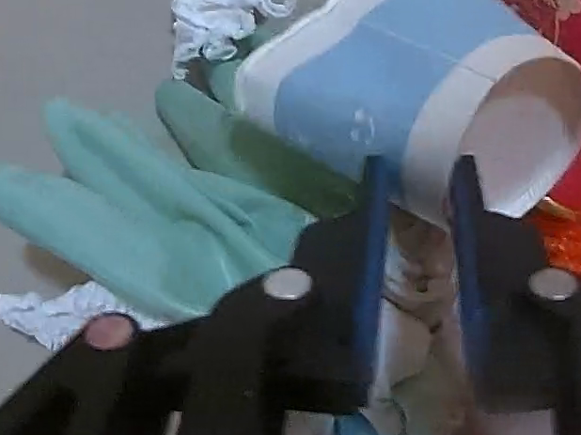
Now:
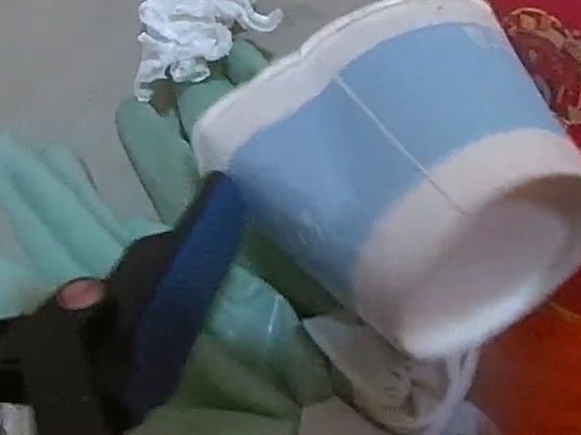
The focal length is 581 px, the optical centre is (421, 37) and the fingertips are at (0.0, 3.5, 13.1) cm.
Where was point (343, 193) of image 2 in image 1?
[387, 90]
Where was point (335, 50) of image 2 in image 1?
[354, 4]
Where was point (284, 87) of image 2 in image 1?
[315, 35]
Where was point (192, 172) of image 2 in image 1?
[229, 124]
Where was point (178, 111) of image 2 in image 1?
[208, 86]
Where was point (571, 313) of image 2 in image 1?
[563, 209]
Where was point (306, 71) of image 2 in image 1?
[332, 21]
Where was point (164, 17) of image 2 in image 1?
[194, 8]
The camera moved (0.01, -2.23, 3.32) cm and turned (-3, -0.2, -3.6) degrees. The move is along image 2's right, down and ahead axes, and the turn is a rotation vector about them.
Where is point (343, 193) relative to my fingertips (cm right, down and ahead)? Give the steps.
Same point in image 1: (387, 90)
Lens distortion: small
With the camera's turn undone = (387, 90) rotated by (3, 0.2, 3.6) degrees = (387, 57)
Parallax in y = 57 − 193 = -136 px
Pixels from centre = 57 − 37 = 20 px
Depth = (focal length × move down − pixels from centre × move ahead) ÷ parallax = (581 × (-2.23) − 20 × 3.32) ÷ (-136) = (-1295.63 − 66.4) ÷ (-136) = -1362.03 ÷ (-136) = 10.0 cm
Right of the camera = (x − centre x) × depth ÷ focal length = (343 − 421) × 10.0 ÷ 581 = -1.3 cm
Down from the camera = (y − centre y) × depth ÷ focal length = (193 − 37) × 10.0 ÷ 581 = 2.7 cm
Offset = (right, down, depth) − fingertips = (-1.3, 2.7, 10.0) − (0.0, 3.5, 13.1) = (-1.3, -0.8, -3.1) cm
Between the fingers? maybe
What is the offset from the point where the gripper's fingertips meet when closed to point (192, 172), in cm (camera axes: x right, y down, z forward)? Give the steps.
Same point in image 1: (229, 124)
Lens distortion: large, but it has little effect on this depth
With the camera's turn undone = (229, 124) rotated by (3, 0.2, 3.6) degrees = (228, 81)
Parallax in y = 81 − 172 = -91 px
Pixels from centre = 81 − 37 = 44 px
Depth = (focal length × move down − pixels from centre × move ahead) ÷ parallax = (581 × (-2.23) − 44 × 3.32) ÷ (-91) = (-1295.63 − 146.08) ÷ (-91) = -1441.71 ÷ (-91) = 15.8 cm
Right of the camera ≈ -6.8 cm
Down from the camera ≈ 4.0 cm
Offset = (right, down, depth) − fingertips = (-6.8, 4.0, 15.8) − (0.0, 3.5, 13.1) = (-6.8, 0.5, 2.7) cm
Between the fingers? no
